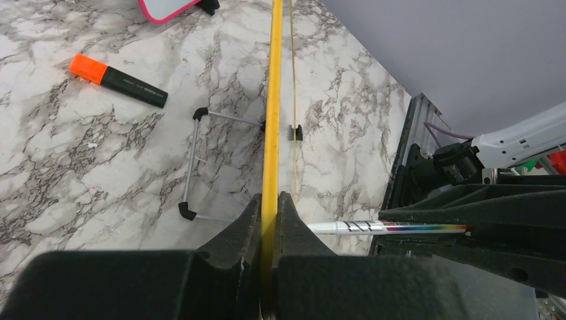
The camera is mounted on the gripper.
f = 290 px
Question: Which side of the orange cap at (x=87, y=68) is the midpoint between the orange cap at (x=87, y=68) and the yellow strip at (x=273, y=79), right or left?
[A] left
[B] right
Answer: B

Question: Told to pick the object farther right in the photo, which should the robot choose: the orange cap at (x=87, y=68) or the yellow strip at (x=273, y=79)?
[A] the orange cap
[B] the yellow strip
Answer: B

